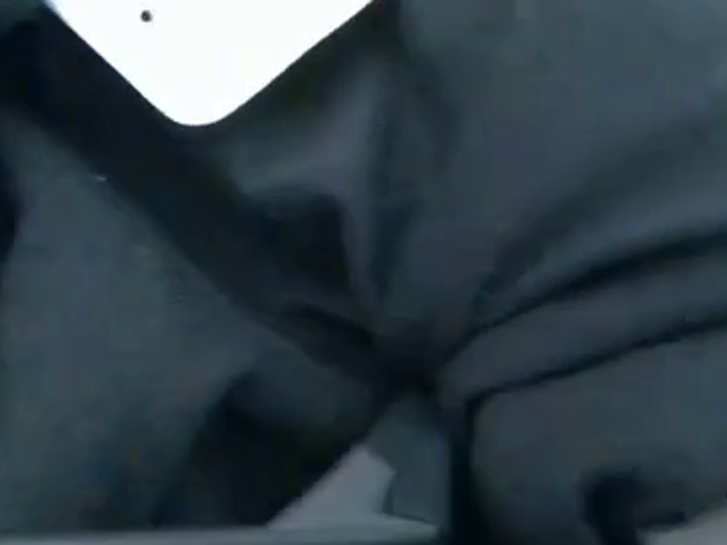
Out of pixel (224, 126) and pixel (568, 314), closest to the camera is pixel (568, 314).
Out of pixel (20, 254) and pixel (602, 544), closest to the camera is pixel (602, 544).
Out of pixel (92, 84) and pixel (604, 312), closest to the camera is pixel (604, 312).
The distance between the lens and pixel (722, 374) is 0.08 m.
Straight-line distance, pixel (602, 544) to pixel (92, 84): 0.11 m.
